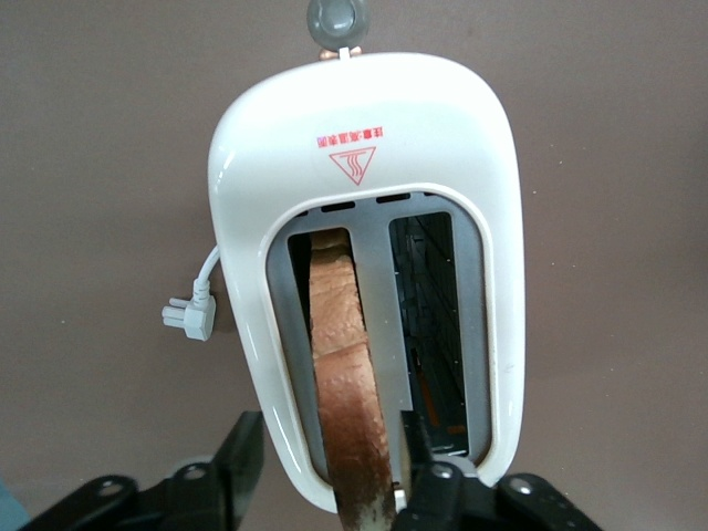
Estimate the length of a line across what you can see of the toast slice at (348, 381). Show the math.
Real size ~ 1.7 cm
Edges: (315, 388), (374, 377)
Size in the image = sqrt((374 - 315)**2 + (388 - 377)**2) = 60 px
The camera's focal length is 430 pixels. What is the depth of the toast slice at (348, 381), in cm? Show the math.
Distance = focal length * real size / size in the image = 430 * 1.7 / 60 = 12.2 cm
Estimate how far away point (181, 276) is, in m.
0.344
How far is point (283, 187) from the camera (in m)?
0.160
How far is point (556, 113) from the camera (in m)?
0.311
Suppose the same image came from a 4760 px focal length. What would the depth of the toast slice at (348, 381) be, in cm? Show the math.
Distance = focal length * real size / size in the image = 4760 * 1.7 / 60 = 134.9 cm
